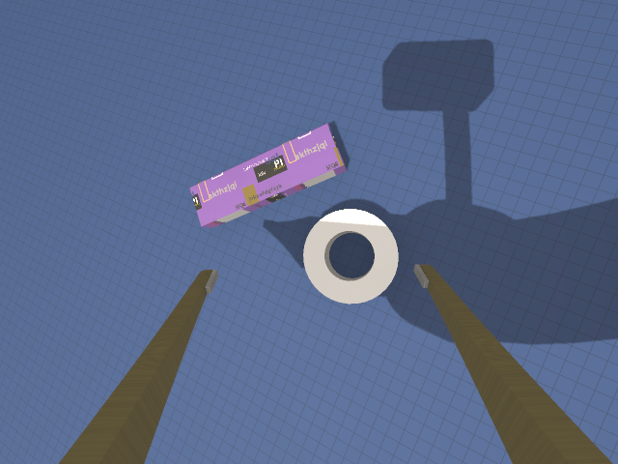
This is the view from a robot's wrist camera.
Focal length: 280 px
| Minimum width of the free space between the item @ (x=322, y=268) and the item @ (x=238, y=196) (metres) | 0.028 |
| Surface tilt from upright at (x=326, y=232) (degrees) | 89 |
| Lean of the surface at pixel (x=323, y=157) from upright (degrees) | 90 |
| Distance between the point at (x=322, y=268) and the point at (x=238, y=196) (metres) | 0.080 |
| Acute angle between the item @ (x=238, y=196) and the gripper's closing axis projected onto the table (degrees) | 19 |
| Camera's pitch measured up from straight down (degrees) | 14 |
